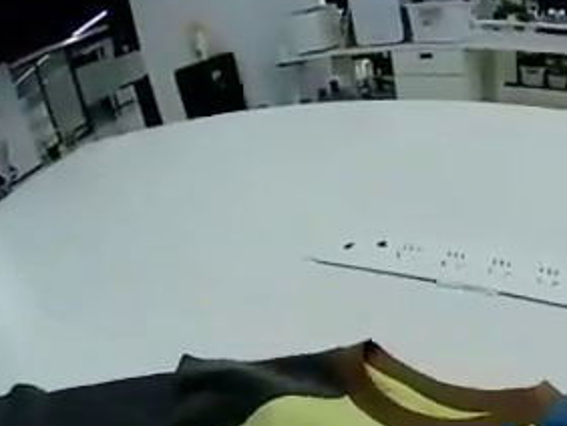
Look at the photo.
Measure the straight-line distance from the point at (103, 81) to the point at (316, 57). Report lengths in m. Round it.
Answer:
4.1 m.
which one closer to camera, the white strip at (479, 274) or the collar at (451, 394)?
Answer:
The collar.
Is the point at (334, 382) further away from the camera than the point at (549, 9)? True or false?
Answer:
False.
Give me the direct distance from the point at (39, 382) to the collar at (451, 394). Report lengths in m. Round it.
Answer:
0.4 m.
Could you estimate how far the point at (103, 81) is from the camera, in m? Round it.
Answer:
5.3 m.
I want to know how far the point at (541, 63) is from the camera. Report lengths in m. Round it.
Answer:
3.5 m.
How much extra distance from the camera does the point at (316, 57) have compared with the point at (439, 27), in m? Round it.
Answer:
0.4 m.
